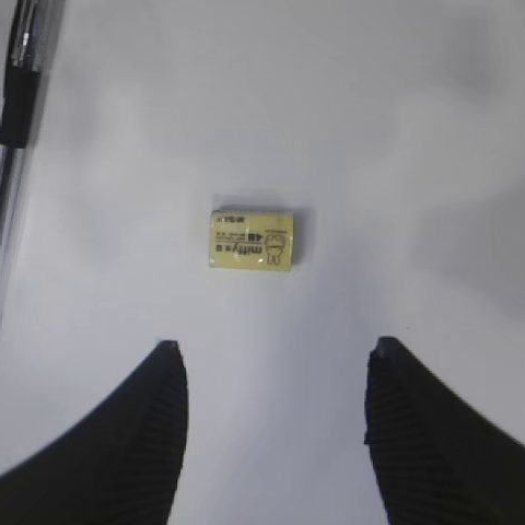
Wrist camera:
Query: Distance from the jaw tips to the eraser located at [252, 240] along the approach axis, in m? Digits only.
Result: 0.087
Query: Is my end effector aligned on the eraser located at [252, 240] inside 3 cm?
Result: yep
